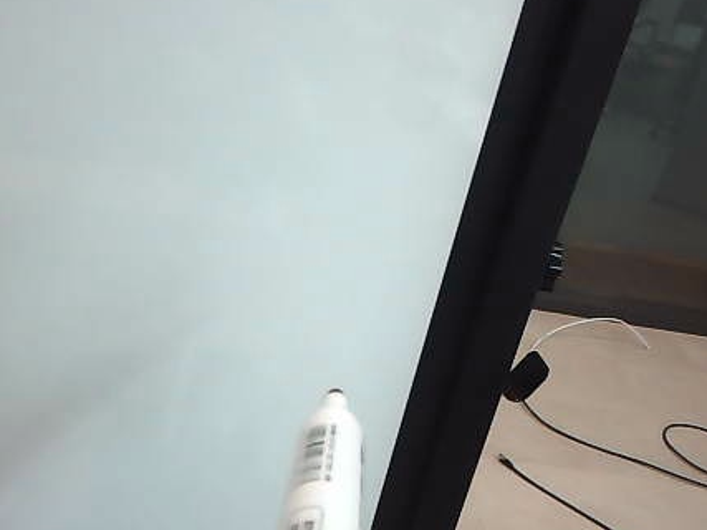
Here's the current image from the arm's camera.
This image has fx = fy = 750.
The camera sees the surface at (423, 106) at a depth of 28.3 centimetres.
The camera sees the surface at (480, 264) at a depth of 30.2 centimetres.
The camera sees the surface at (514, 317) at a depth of 30.4 centimetres.
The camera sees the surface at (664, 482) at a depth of 180.1 centimetres.
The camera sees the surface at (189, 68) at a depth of 27.1 centimetres.
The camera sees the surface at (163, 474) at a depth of 33.7 centimetres.
